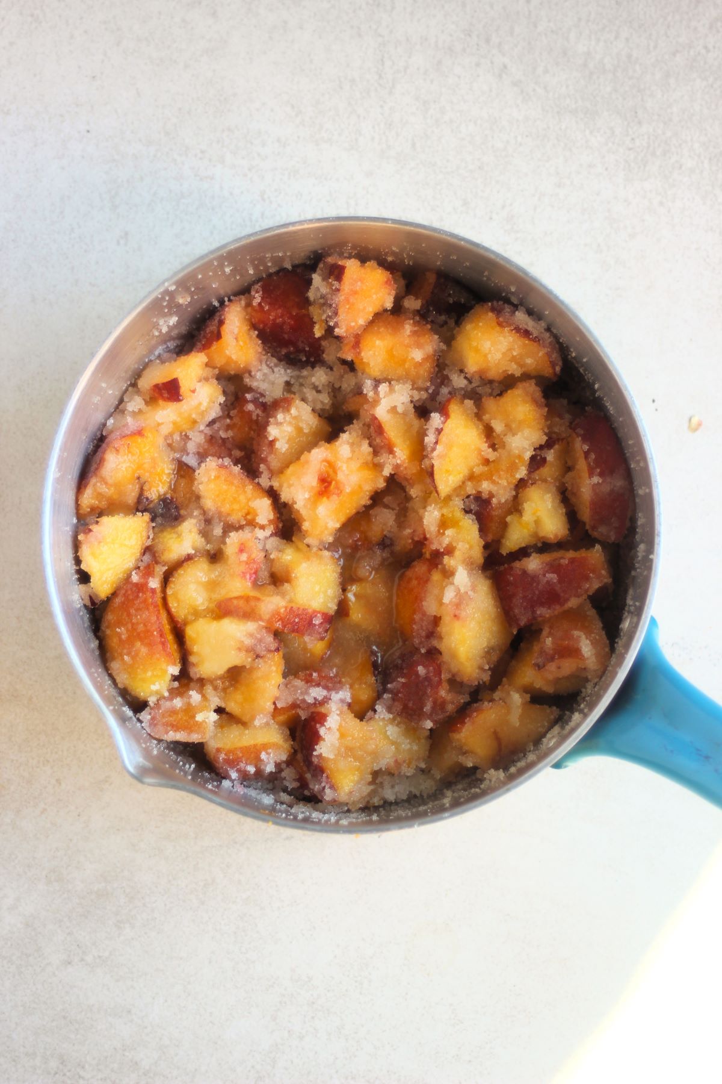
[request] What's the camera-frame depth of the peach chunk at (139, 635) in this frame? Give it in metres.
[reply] 0.338 metres.
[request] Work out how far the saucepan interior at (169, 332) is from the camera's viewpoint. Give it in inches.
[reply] 14.1 inches.
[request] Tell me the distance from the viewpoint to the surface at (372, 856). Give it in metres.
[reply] 0.405 metres.
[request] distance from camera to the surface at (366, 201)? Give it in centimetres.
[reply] 40.5 centimetres.
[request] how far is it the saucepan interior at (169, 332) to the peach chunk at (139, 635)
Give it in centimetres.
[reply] 9.0 centimetres.
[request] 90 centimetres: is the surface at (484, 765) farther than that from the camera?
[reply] No.
